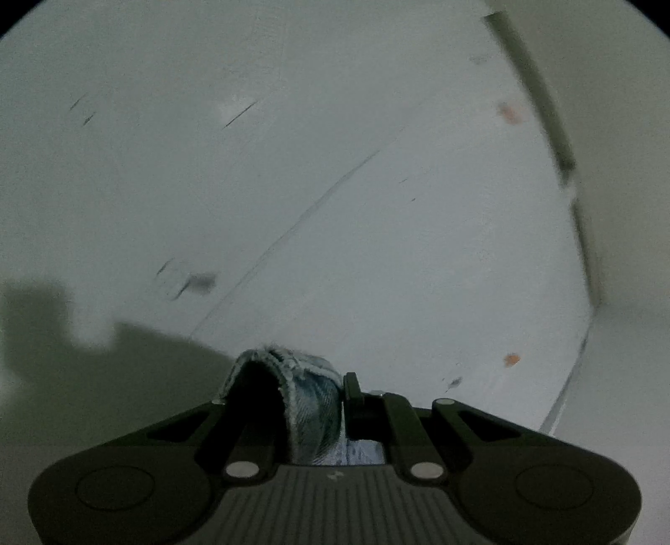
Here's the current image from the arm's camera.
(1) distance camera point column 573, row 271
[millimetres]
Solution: 670 mm
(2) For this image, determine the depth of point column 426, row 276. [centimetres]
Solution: 37.3 cm
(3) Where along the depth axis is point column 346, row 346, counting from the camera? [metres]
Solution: 0.327 m
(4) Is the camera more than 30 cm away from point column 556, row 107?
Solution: yes
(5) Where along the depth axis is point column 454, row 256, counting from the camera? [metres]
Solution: 0.396 m
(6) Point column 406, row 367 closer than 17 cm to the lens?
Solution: no
